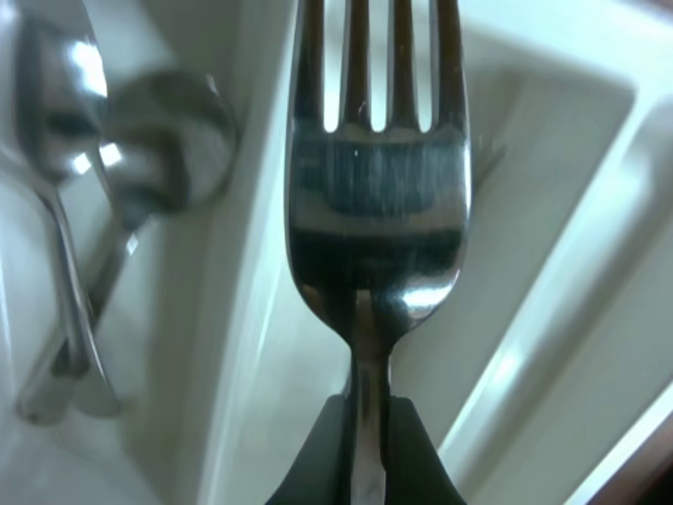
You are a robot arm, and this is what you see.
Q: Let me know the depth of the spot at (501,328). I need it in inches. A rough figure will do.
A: 7 in
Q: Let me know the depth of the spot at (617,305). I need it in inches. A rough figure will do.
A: 9 in
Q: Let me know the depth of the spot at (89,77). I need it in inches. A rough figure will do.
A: 6 in
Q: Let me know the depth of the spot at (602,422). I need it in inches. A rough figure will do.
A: 9 in
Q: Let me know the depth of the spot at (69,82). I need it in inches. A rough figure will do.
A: 6 in
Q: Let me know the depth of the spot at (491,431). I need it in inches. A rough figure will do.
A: 11 in
